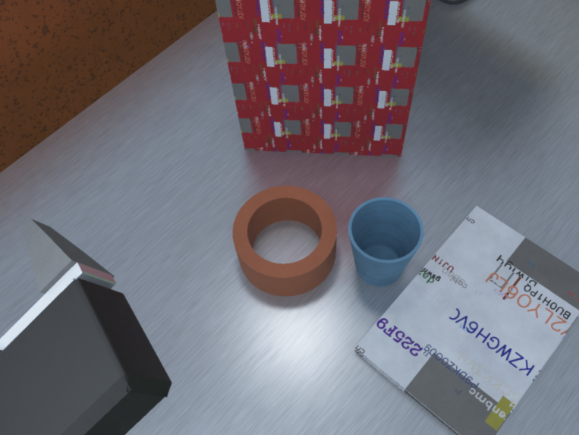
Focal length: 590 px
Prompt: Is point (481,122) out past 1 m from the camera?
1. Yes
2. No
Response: 2.

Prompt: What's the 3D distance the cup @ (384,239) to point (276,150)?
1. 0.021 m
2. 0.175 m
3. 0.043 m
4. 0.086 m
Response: 2.

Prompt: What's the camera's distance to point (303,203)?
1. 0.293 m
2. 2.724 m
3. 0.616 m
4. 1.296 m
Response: 3.

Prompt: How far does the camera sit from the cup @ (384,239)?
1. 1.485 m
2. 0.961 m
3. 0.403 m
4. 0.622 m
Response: 4.

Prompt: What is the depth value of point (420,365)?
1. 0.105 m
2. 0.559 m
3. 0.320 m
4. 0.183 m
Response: 2.

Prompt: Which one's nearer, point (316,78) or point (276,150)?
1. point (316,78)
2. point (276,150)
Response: 1.

